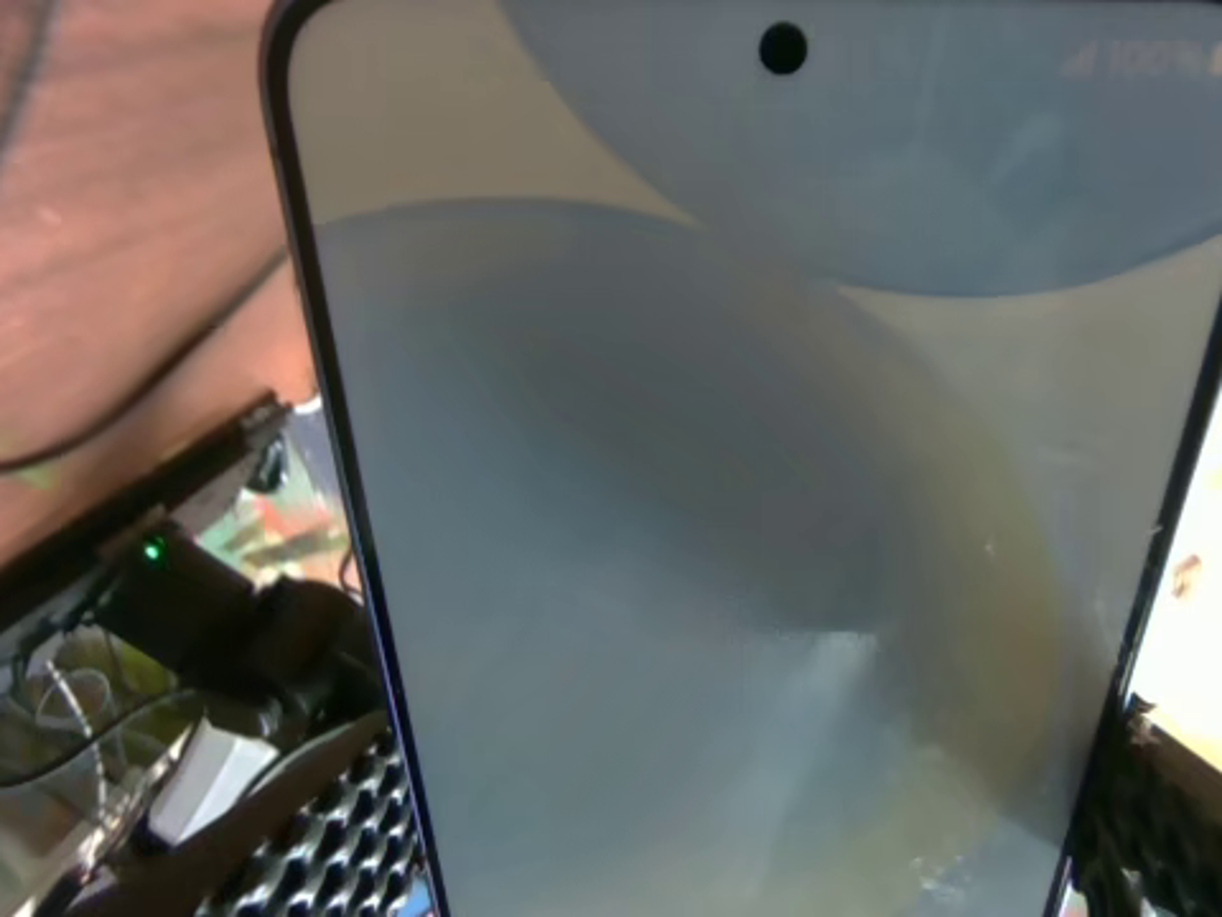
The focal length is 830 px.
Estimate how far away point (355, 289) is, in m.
0.068
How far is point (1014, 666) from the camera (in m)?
0.081
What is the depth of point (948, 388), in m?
0.070
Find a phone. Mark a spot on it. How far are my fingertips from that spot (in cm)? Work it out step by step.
Where the fingertips would meet: at (707, 753), depth ≈ 9.5 cm
Phone: at (777, 268), depth ≈ 6.7 cm
Forward = object depth - fingertip depth = 6.7 - 9.5 = -2.8 cm
Right of the fingertips ≈ 0.6 cm
Down from the fingertips ≈ -4.9 cm
Distance = sqrt(forward^2 + right^2 + down^2) = sqrt((-2.8)^2 + 0.6^2 + (-4.9)^2) = 5.7 cm
